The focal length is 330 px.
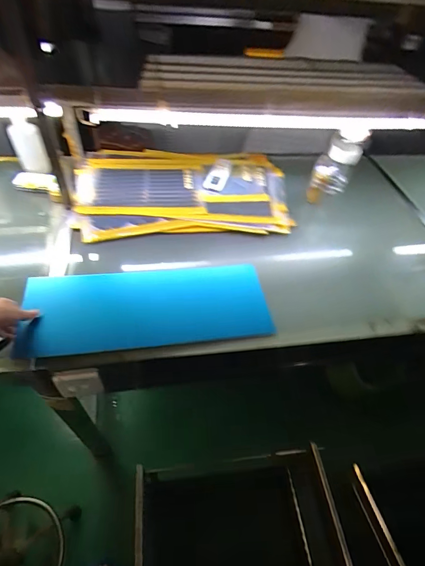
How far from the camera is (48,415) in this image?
1.257 m

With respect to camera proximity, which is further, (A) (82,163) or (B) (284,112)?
(A) (82,163)

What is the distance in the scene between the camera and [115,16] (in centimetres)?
105.8

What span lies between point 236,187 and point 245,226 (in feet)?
0.612

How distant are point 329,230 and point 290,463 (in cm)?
80.9

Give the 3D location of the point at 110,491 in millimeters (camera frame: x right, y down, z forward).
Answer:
(-358, 734, 1148)

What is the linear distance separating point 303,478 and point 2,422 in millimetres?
1073

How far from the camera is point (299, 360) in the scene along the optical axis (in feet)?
2.641

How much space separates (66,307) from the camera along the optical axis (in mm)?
790

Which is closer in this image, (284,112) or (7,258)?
(284,112)

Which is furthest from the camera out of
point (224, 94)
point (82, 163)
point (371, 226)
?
point (371, 226)

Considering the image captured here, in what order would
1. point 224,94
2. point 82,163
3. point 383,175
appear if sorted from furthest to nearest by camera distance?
point 383,175, point 82,163, point 224,94

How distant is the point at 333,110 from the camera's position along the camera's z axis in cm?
81.9

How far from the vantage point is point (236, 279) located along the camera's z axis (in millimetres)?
788

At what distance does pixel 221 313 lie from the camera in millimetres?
846

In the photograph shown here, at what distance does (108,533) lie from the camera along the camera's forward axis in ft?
3.530

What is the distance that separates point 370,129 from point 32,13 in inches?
34.17

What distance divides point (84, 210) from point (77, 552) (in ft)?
3.476

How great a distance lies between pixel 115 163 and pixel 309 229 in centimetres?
68.8

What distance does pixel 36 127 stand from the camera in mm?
834

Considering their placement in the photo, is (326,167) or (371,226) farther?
(371,226)

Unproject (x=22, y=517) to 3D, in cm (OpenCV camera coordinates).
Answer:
(-58.7, 72.6, 101.3)

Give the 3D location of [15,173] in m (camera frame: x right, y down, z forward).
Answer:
(-0.523, -0.293, 0.870)
